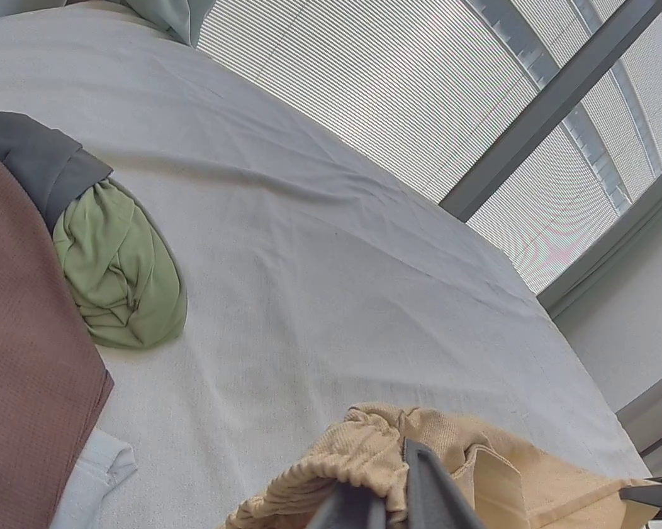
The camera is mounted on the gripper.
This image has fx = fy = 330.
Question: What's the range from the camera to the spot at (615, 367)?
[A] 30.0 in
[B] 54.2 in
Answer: B

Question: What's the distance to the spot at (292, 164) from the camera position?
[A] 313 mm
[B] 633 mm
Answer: B

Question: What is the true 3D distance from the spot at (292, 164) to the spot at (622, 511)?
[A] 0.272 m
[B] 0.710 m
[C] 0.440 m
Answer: B

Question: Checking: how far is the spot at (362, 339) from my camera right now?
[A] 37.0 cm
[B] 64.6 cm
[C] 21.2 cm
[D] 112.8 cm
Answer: A

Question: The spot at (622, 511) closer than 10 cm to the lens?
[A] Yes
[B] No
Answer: B

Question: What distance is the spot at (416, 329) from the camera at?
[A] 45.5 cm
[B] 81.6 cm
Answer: A

